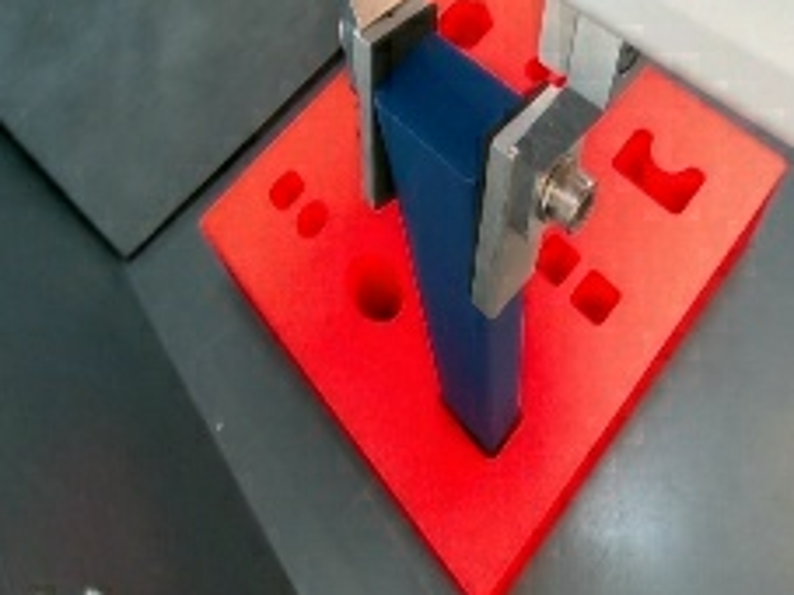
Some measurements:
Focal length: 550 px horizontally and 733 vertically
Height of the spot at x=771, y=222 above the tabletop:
0.0 cm
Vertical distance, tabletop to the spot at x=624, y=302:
4.9 cm
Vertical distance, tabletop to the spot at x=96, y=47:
7.4 cm
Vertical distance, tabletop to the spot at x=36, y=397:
10.3 cm
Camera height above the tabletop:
28.8 cm
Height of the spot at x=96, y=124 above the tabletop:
5.2 cm
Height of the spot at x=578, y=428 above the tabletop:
4.9 cm
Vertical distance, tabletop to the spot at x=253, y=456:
0.0 cm
